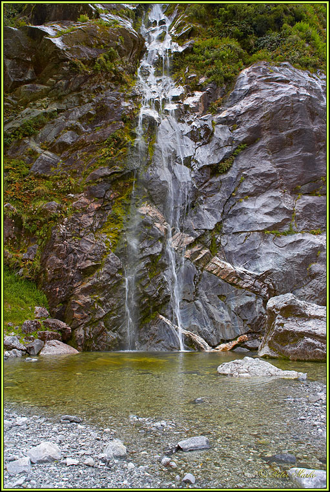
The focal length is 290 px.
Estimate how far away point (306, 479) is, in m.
2.52
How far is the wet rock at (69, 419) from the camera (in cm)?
391.0
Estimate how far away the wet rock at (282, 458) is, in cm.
290.0
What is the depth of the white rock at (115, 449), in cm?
302.3
